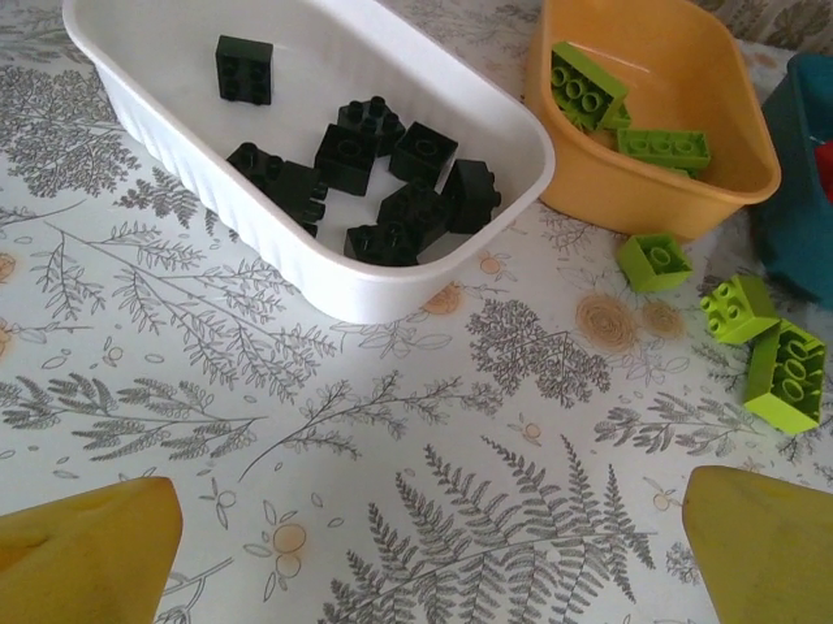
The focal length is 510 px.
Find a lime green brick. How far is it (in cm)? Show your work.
Position in the image: (652, 260)
Opposite edges: (638, 236), (669, 289)
Size in pixels = sqrt((669 - 638)^2 + (289 - 236)^2) = 61 px
Physical size ≈ 3.8 cm
Depth = focal length * physical size / size in pixels = 510 * 3.8 / 61 = 31.8 cm
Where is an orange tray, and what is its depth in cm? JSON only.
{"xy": [678, 59], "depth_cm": 44.2}
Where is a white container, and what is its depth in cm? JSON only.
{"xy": [342, 51], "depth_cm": 34.0}
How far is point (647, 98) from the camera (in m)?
0.448
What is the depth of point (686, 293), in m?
0.336
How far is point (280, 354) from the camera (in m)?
0.246
